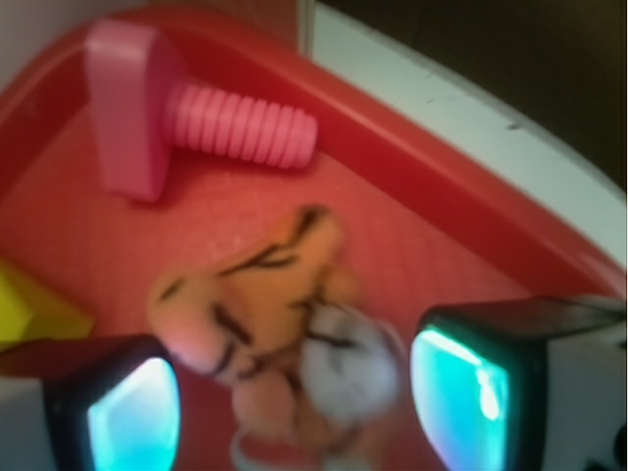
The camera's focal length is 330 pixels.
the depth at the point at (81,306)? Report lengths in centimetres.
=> 9.6 cm.
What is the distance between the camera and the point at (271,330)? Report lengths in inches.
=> 2.7 in.
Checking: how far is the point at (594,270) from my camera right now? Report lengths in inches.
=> 3.3 in.
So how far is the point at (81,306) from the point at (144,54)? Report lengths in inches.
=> 3.0 in.
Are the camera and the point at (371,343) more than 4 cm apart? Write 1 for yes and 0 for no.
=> 1
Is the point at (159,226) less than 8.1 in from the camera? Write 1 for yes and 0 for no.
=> 1
